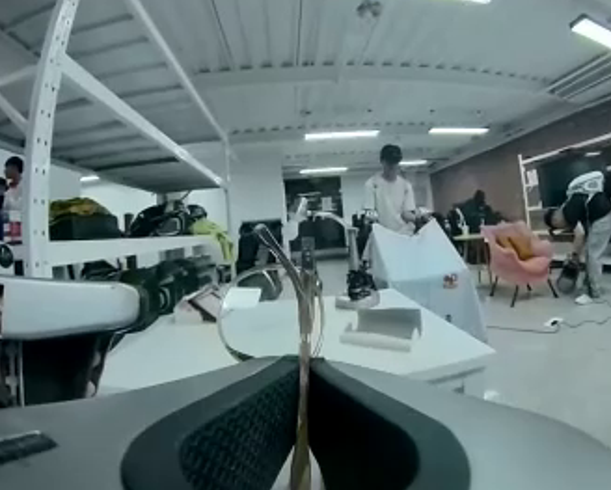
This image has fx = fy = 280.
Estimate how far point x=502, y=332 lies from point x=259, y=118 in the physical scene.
Estimated: 4.22 m.
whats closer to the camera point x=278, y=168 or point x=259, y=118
Pretty sure it's point x=259, y=118.
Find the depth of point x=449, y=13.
Roughly 1.94 m.
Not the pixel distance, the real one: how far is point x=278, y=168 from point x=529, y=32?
I get 4.27 m.
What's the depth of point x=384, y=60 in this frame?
Approximately 2.79 m.
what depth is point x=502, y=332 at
Approximately 2.11 m.
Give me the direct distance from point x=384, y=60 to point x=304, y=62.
About 0.95 m apart.
